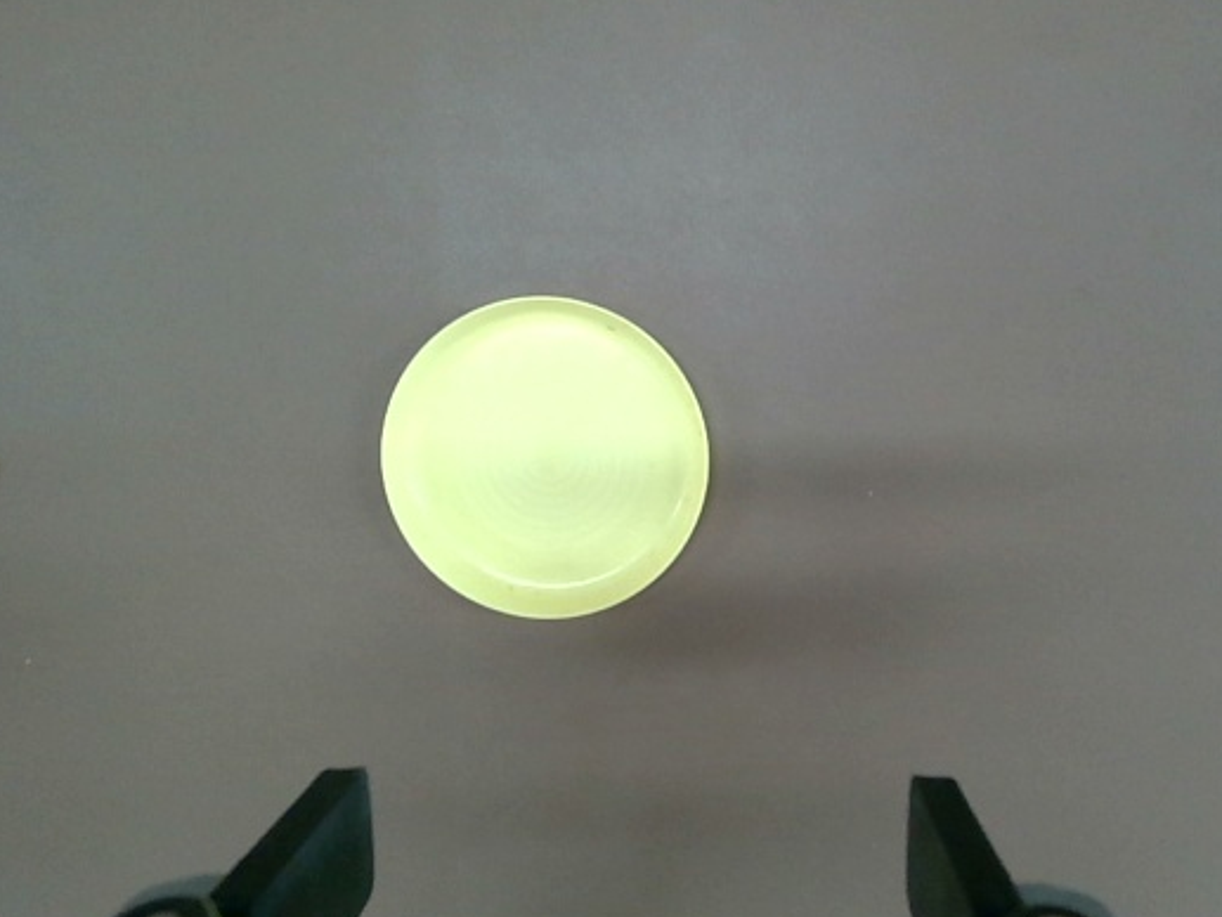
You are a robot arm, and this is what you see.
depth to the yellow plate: 53.1 centimetres
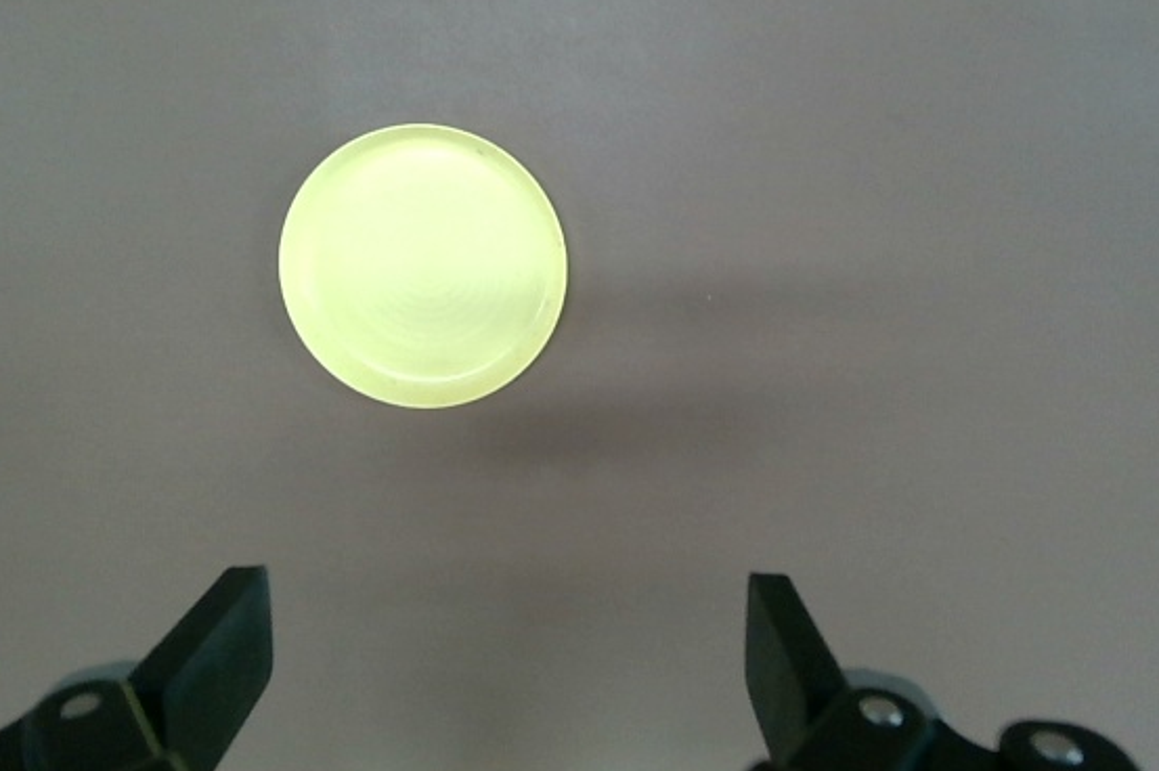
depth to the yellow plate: 53.5 centimetres
